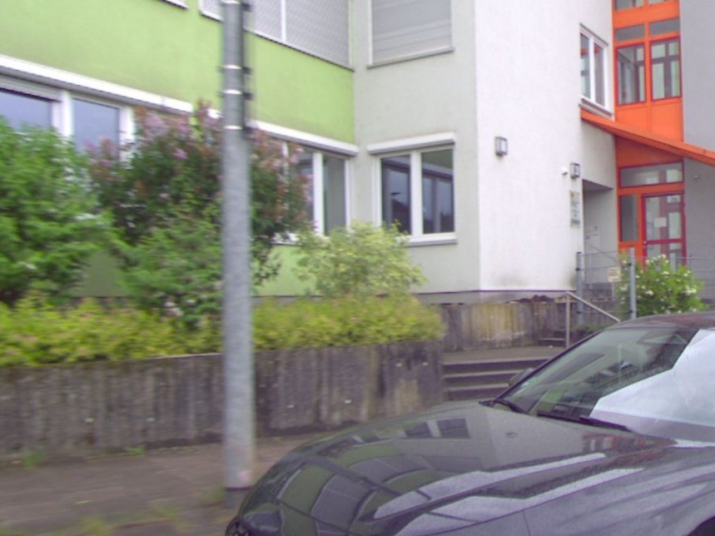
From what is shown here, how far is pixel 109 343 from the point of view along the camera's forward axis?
7.55 meters

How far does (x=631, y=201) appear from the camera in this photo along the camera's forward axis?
20728mm

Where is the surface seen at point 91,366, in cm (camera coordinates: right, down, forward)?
(-218, 81, 742)

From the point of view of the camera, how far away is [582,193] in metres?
17.5

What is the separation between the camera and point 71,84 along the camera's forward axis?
11.2 m

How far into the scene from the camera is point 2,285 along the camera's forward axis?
822 centimetres

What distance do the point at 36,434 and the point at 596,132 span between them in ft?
47.0

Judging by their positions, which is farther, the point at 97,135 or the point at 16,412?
the point at 97,135

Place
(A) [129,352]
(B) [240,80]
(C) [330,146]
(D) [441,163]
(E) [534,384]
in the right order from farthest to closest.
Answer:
(D) [441,163] → (C) [330,146] → (A) [129,352] → (B) [240,80] → (E) [534,384]

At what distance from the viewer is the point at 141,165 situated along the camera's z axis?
972 centimetres

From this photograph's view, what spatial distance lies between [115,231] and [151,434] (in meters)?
3.53

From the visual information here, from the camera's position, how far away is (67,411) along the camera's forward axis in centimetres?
732

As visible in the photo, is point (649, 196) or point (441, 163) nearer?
point (441, 163)

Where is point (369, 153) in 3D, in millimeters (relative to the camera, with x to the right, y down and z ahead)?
(270, -2021, 15454)

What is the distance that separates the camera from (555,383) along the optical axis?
4.12m

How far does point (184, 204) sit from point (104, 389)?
276cm

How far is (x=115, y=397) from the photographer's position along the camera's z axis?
751 centimetres

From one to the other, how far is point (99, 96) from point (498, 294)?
690 centimetres

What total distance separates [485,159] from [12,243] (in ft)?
26.3

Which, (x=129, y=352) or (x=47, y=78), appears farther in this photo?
(x=47, y=78)

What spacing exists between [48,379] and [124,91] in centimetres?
555

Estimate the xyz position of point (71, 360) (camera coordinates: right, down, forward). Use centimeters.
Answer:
(-247, 80, 785)

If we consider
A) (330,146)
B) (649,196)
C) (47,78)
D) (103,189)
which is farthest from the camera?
(649,196)
